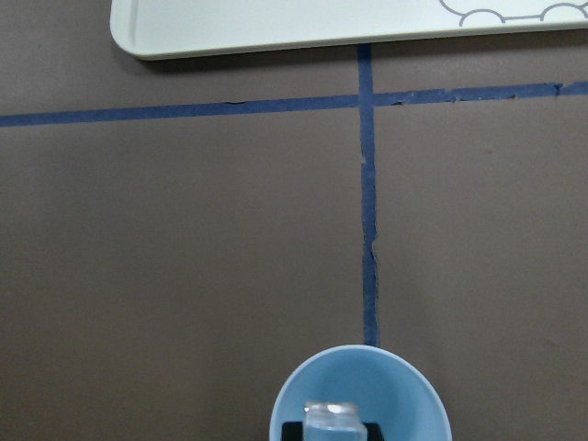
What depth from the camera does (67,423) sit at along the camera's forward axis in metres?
0.283

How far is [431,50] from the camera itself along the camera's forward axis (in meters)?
0.301

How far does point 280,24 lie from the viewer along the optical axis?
321mm

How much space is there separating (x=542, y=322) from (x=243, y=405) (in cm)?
19.1

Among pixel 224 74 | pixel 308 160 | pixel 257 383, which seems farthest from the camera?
pixel 224 74

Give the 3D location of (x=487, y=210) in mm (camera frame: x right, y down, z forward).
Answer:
(124, -5, 274)

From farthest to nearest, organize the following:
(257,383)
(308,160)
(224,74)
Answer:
(224,74), (308,160), (257,383)

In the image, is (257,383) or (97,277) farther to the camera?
(97,277)

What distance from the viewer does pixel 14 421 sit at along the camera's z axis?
0.946ft

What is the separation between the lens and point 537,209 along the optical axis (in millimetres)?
270

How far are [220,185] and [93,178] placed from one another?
0.324 ft

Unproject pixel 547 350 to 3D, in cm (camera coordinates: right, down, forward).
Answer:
(15.1, 7.9, 25.3)

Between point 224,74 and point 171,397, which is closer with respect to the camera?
point 171,397

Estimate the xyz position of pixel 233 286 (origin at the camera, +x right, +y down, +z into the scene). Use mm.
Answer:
(-41, 45, 287)

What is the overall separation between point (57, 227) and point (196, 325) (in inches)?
5.14

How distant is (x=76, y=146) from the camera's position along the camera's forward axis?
32.5 centimetres

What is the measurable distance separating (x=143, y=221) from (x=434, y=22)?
25.3 centimetres

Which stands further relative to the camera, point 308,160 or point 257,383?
point 308,160

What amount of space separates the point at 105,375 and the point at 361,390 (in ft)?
0.564

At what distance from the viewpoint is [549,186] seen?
0.892ft

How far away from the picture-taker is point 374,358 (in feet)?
0.669

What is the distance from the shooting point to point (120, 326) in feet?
0.958

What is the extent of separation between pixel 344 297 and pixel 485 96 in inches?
6.55
